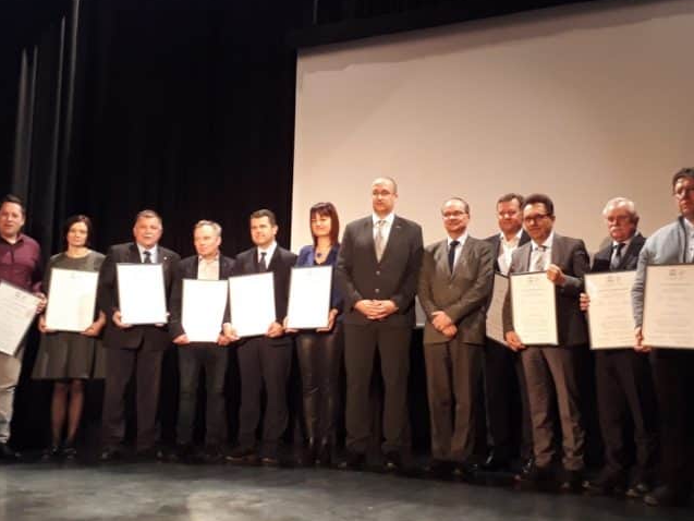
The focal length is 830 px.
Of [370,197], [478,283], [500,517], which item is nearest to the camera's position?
[500,517]

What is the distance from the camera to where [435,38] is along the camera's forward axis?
19.3 feet

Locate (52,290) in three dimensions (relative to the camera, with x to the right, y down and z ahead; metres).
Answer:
(-1.89, 0.19, 5.44)

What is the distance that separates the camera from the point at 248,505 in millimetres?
3692

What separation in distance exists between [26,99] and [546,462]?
15.1 ft

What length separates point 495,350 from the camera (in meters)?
4.78

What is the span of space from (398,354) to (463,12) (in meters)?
2.46

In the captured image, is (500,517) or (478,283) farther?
(478,283)

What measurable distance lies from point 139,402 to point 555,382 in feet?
8.59

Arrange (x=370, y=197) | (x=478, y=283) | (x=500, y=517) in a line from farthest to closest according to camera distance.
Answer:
(x=370, y=197), (x=478, y=283), (x=500, y=517)

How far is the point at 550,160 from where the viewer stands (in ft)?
17.4

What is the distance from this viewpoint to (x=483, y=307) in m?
4.65

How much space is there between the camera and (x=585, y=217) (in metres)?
5.14

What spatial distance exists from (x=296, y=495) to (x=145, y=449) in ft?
5.61

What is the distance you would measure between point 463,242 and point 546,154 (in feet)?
3.34

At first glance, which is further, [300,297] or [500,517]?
[300,297]

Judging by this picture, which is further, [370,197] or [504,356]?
[370,197]

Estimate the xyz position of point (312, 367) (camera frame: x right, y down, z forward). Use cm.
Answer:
(-21, 66, 515)

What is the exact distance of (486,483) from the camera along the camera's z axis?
4.43 m

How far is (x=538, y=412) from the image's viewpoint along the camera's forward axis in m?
4.40

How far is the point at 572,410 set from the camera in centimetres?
430

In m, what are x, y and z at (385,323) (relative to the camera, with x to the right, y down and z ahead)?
(0.22, 0.36, 4.81)

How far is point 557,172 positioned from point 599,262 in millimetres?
968
